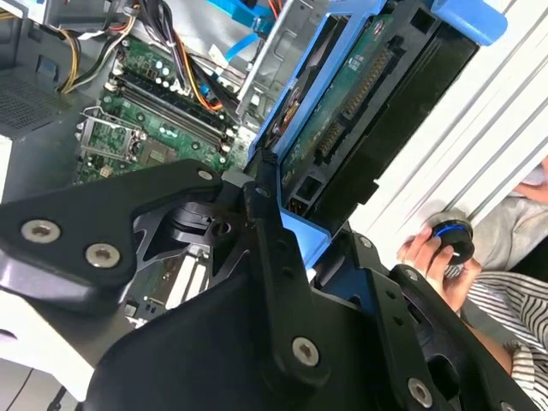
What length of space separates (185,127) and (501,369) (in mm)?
395

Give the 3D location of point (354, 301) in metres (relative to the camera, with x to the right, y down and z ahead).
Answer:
(0.025, 0.031, 0.105)

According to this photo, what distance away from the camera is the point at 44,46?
0.393 meters

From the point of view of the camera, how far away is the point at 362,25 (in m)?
0.126

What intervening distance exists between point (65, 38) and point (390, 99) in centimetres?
42.2

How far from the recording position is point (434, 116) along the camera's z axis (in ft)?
1.397

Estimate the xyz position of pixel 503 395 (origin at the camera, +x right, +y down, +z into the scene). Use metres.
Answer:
(0.057, 0.048, 0.083)

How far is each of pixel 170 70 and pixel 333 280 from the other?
34.9 cm

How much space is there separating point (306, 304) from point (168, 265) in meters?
0.433

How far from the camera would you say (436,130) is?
0.435m

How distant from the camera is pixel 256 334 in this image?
0.234 ft

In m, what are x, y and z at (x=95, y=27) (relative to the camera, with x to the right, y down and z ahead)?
(-0.162, -0.160, 0.306)

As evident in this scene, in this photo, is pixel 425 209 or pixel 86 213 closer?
pixel 86 213

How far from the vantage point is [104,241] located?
72mm

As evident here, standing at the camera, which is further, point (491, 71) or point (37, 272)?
point (491, 71)

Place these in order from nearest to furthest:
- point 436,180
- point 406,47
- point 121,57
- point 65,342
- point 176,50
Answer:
point 65,342, point 406,47, point 176,50, point 121,57, point 436,180

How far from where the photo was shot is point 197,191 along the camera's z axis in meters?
0.107

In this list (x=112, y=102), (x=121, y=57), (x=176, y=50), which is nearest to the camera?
(x=176, y=50)

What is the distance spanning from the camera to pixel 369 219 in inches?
19.82

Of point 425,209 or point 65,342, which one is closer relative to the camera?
point 65,342

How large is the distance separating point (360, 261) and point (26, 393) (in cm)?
162.3

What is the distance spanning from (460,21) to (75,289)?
0.118m

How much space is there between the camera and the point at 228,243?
11.2 cm
